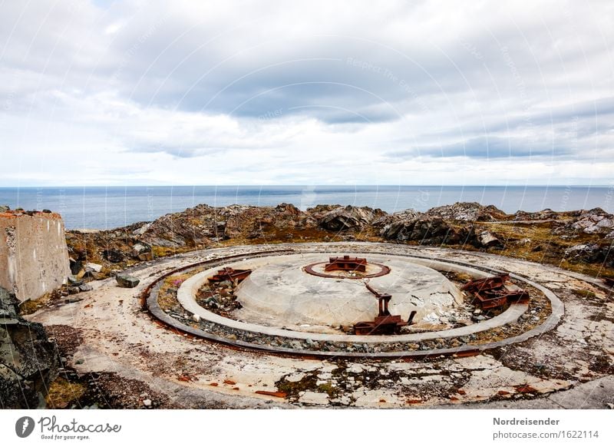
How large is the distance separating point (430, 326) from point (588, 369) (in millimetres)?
4484

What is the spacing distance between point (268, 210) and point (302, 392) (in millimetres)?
30640

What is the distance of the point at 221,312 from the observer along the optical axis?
45.5 feet

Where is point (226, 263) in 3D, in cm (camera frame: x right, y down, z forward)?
(-433, 216, 2023)

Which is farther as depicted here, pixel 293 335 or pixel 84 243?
pixel 84 243

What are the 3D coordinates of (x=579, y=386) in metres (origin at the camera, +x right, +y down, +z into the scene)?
(5.63, 3.38, 7.83)

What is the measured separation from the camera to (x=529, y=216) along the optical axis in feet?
120

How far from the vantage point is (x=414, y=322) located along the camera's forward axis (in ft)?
41.4

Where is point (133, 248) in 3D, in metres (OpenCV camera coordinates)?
(-10.08, 1.45, 21.92)

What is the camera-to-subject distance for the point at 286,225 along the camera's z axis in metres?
31.9

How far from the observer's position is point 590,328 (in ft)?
36.3

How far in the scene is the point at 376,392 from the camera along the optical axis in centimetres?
757

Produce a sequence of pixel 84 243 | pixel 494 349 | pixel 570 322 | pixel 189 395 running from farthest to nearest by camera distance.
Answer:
1. pixel 84 243
2. pixel 570 322
3. pixel 494 349
4. pixel 189 395

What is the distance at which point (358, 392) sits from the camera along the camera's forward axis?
7.54m

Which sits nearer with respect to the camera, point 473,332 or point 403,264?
point 473,332

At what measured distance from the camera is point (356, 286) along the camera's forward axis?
1394 cm

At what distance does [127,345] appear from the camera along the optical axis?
32.5 ft

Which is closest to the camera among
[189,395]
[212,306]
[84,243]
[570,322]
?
[189,395]

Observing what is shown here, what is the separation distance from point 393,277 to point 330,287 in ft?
9.11

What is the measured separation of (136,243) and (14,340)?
1633 centimetres

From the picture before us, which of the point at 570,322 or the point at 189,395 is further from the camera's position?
the point at 570,322

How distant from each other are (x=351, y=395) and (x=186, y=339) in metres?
5.12

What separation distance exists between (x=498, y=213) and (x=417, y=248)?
2013cm
